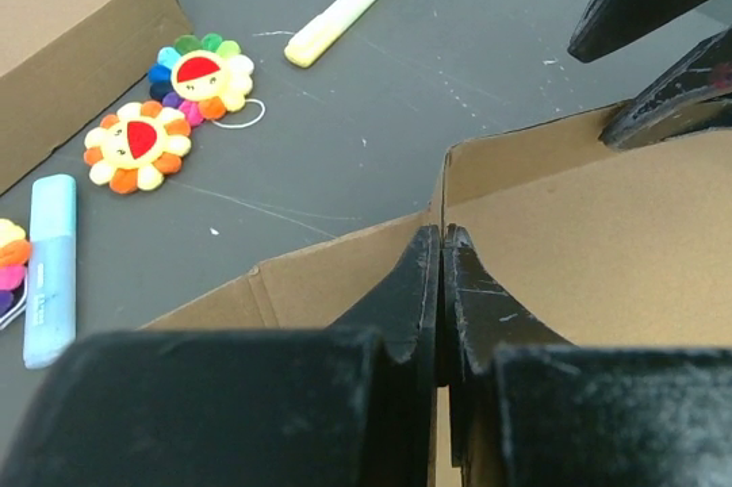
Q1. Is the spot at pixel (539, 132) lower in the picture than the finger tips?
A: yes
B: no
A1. B

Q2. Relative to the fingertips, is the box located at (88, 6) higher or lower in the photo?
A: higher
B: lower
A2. A

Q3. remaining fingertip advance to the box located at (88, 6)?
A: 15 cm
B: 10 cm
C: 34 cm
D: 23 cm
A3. D

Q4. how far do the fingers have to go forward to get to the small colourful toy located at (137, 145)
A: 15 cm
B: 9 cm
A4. A

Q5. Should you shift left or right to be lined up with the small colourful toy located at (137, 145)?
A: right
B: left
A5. B

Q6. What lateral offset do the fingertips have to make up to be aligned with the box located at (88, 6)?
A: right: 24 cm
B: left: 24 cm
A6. B

